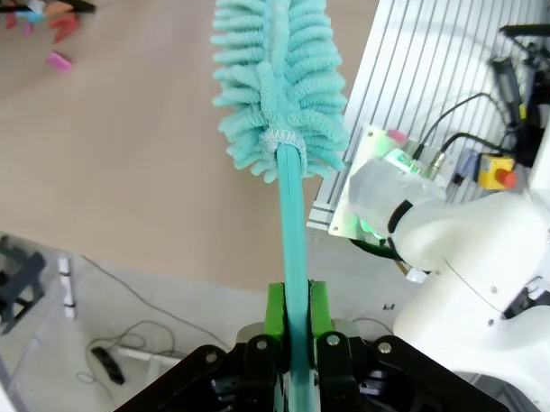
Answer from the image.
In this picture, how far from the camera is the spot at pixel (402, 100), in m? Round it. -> 0.59 metres
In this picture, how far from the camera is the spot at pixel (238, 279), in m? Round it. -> 0.56 metres
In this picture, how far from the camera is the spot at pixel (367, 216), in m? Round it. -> 0.60 metres
